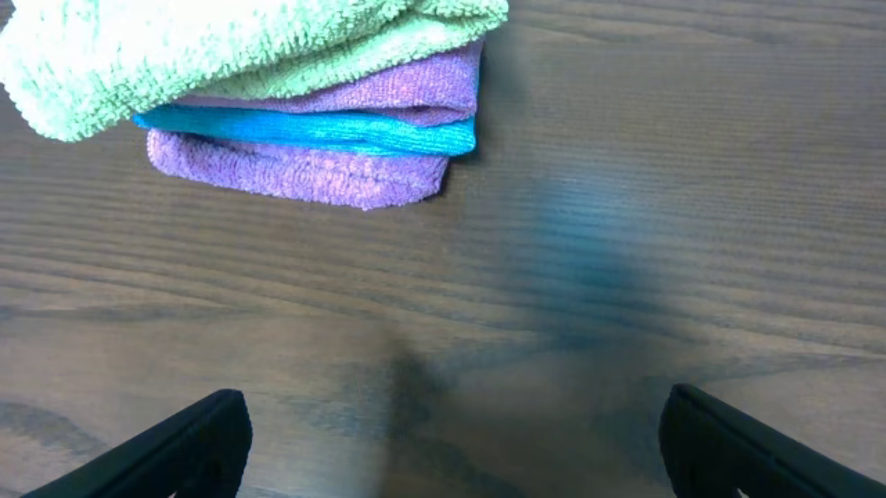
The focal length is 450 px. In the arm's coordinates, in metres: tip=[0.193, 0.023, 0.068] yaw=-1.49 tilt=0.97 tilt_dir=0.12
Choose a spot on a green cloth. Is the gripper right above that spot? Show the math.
Green cloth: pixel (103, 57)
Where the gripper would land: (454, 446)
Gap right in the picture ≈ -0.104 m
Gap up in the picture ≈ 0.099 m
Picture right, in the arm's axes = (cos(yaw), sin(yaw)) = (cos(-1.49), sin(-1.49)) = (0.081, -0.997)
Picture up, in the arm's axes = (-sin(yaw), cos(yaw)) = (0.997, 0.081)
Move = gap right * picture right + gap up * picture up = -0.104 * (0.081, -0.997) + 0.099 * (0.997, 0.081) = (0.090, 0.112) m
New position = tip + move = (0.193, 0.023) + (0.090, 0.112) = (0.283, 0.135) m
Distance to move = sqrt(0.090^2 + 0.112^2) = 0.144 m
Lined up (within 0.02 m)? 0.144 >= 0.02, so no
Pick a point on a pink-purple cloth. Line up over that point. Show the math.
Pink-purple cloth: pixel (420, 91)
Where the gripper would land: (454, 446)
Gap right in the picture ≈ -0.012 m
Gap up in the picture ≈ 0.116 m
Picture right, in the arm's axes = (cos(yaw), sin(yaw)) = (cos(-1.49), sin(-1.49)) = (0.081, -0.997)
Picture up, in the arm's axes = (-sin(yaw), cos(yaw)) = (0.997, 0.081)
Move = gap right * picture right + gap up * picture up = -0.012 * (0.081, -0.997) + 0.116 * (0.997, 0.081) = (0.115, 0.021) m
New position = tip + move = (0.193, 0.023) + (0.115, 0.021) = (0.308, 0.044) m
Distance to move = sqrt(0.115^2 + 0.021^2) = 0.117 m
Already lined up (within 0.02 m)? 0.117 >= 0.02, so no
